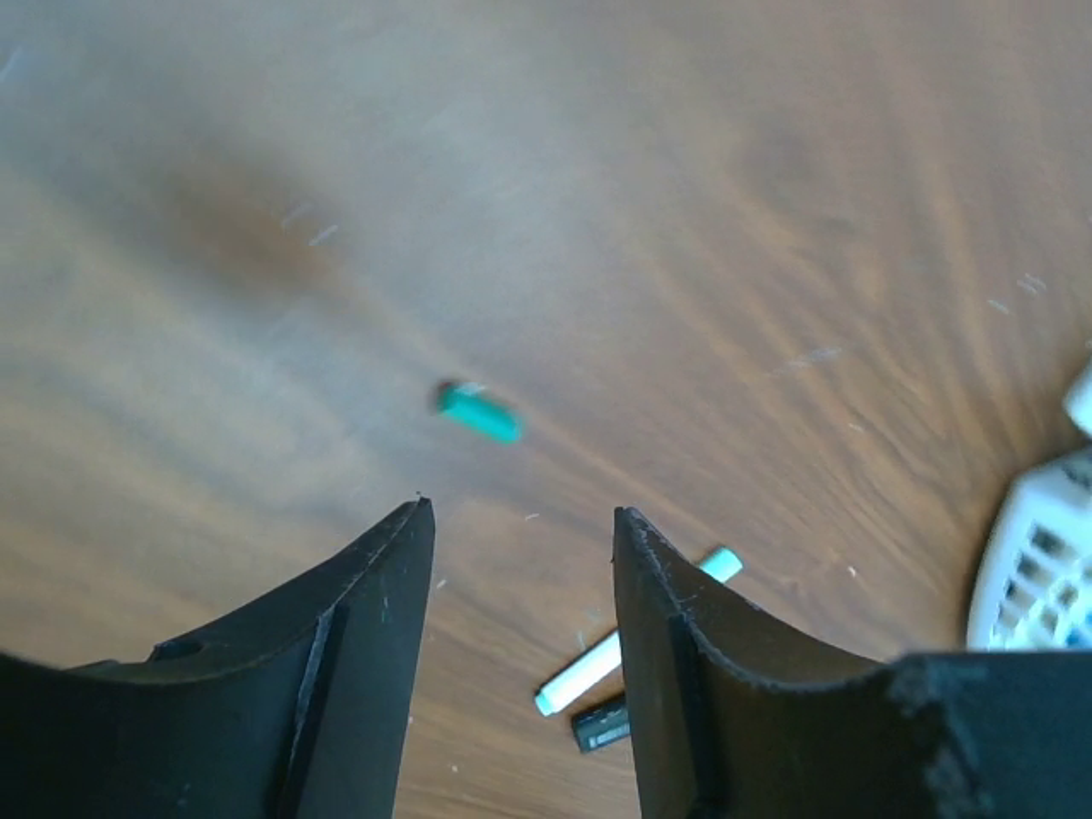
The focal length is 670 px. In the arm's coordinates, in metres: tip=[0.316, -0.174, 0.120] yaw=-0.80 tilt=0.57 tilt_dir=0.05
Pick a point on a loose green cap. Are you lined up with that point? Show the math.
Loose green cap: at (476, 412)
Where the gripper would land: (416, 372)
Offset right in the image ≈ 0.019 m
Offset up in the image ≈ -0.016 m
Image right, in the arm's axes = (cos(yaw), sin(yaw)) = (cos(-0.80), sin(-0.80)) = (0.697, -0.717)
Image up, in the arm's axes = (-sin(yaw), cos(yaw)) = (0.717, 0.697)
Move = offset right × image right + offset up × image up = 0.019 × (0.697, -0.717) + (-0.016) × (0.717, 0.697) = (0.002, -0.025) m
Target = tip + move = (0.316, -0.174) + (0.002, -0.025) = (0.318, -0.199) m
Distance to move = √(0.002² + (-0.025)²) = 0.025 m
Lined up (within 0.02 m)? 0.025 ≥ 0.02, so no
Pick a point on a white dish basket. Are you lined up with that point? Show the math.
White dish basket: at (1041, 563)
Where the gripper would land: (416, 372)
Offset right in the image ≈ 0.352 m
Offset up in the image ≈ -0.155 m
Image right, in the arm's axes = (cos(yaw), sin(yaw)) = (cos(-0.80), sin(-0.80)) = (0.697, -0.717)
Image up, in the arm's axes = (-sin(yaw), cos(yaw)) = (0.717, 0.697)
Move = offset right × image right + offset up × image up = 0.352 × (0.697, -0.717) + (-0.155) × (0.717, 0.697) = (0.134, -0.360) m
Target = tip + move = (0.316, -0.174) + (0.134, -0.360) = (0.450, -0.534) m
Distance to move = √(0.134² + (-0.360)²) = 0.384 m
Lined up (within 0.02 m)? 0.384 ≥ 0.02, so no
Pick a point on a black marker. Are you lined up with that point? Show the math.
Black marker: at (601, 724)
Where the gripper would land: (416, 372)
Offset right in the image ≈ 0.082 m
Offset up in the image ≈ -0.207 m
Image right, in the arm's axes = (cos(yaw), sin(yaw)) = (cos(-0.80), sin(-0.80)) = (0.697, -0.717)
Image up, in the arm's axes = (-sin(yaw), cos(yaw)) = (0.717, 0.697)
Move = offset right × image right + offset up × image up = 0.082 × (0.697, -0.717) + (-0.207) × (0.717, 0.697) = (-0.091, -0.203) m
Target = tip + move = (0.316, -0.174) + (-0.091, -0.203) = (0.225, -0.377) m
Distance to move = √((-0.091)² + (-0.203)²) = 0.222 m
Lined up (within 0.02 m)? 0.222 ≥ 0.02, so no
